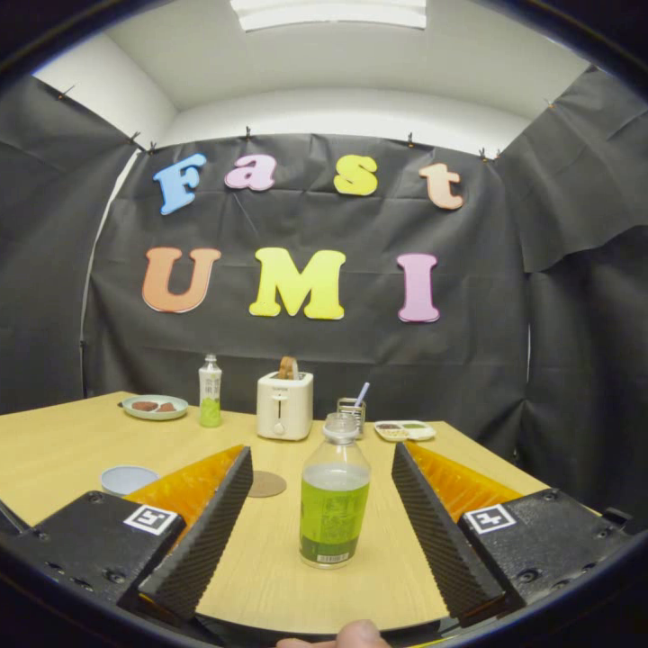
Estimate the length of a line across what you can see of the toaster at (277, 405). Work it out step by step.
Physical size ≈ 13.1 cm
Endpoints: (256, 405), (312, 405)
Size in the image = 312 - 256 = 56 px
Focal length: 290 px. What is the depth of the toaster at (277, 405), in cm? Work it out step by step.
Depth = focal length × physical size / size in the image = 290 × 13.1 / 56 = 67.8 cm
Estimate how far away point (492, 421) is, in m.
0.84
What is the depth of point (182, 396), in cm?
92.8
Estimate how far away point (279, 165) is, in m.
1.05
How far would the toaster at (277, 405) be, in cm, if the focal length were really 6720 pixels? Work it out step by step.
Depth = focal length × physical size / size in the image = 6720 × 13.1 / 56 = 1572.0 cm
